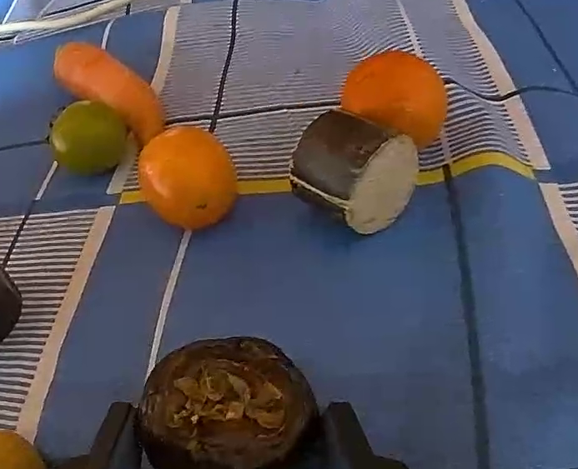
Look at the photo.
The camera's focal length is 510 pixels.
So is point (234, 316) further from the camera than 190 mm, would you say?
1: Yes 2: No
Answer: 2
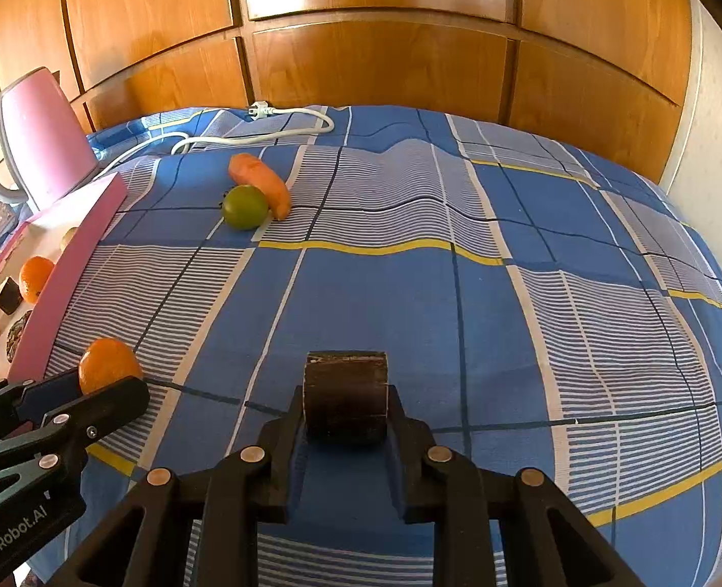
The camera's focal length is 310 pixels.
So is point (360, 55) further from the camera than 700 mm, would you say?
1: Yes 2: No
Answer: 2
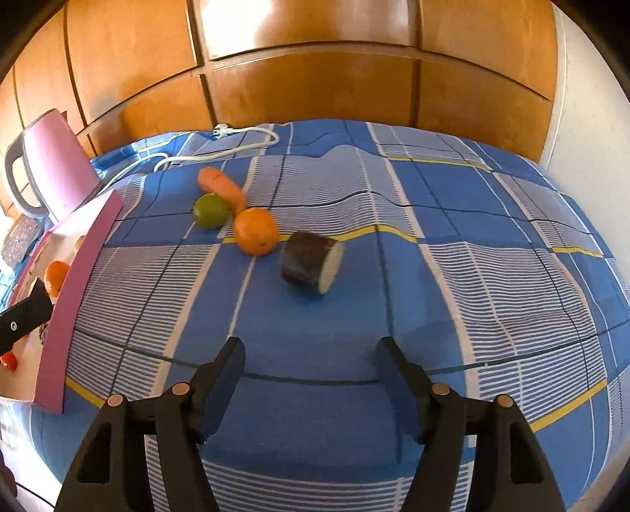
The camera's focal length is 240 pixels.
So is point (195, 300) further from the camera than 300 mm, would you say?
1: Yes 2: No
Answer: 2
